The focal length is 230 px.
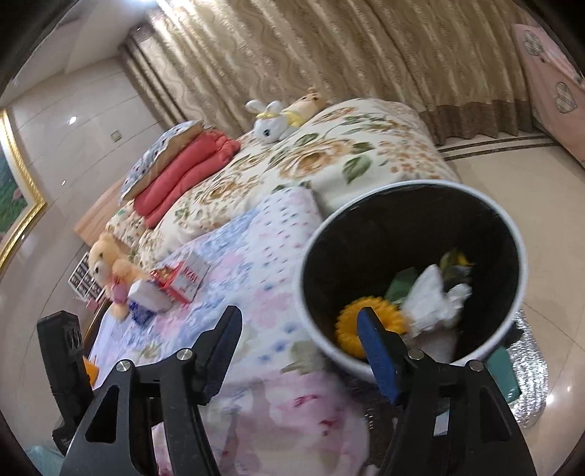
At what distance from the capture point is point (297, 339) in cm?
19.5

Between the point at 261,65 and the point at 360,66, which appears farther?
the point at 261,65

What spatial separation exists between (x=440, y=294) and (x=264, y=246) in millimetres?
252

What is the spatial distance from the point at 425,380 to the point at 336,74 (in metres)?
1.51

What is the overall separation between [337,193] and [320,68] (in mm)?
1141

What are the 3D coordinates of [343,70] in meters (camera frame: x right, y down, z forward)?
(0.281, -1.120, 1.034)

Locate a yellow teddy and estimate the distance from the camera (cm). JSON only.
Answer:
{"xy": [106, 264], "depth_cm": 41.9}

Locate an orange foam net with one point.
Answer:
[351,326]

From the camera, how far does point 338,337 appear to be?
198 millimetres

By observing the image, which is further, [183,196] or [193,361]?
[183,196]

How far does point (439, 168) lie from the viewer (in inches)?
13.64

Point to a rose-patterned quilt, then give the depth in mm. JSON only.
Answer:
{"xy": [329, 157], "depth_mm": 430}

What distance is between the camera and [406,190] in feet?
0.71

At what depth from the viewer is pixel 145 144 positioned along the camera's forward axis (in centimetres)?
141.6

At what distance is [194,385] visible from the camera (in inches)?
2.43

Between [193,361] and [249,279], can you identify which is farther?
[249,279]

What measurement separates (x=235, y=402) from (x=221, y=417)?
0.97 inches

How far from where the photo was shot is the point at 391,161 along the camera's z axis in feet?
1.19

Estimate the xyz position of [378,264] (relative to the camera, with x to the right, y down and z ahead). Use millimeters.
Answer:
(102, 16, 272)

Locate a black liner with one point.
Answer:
[497, 262]

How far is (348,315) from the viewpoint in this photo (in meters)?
0.21
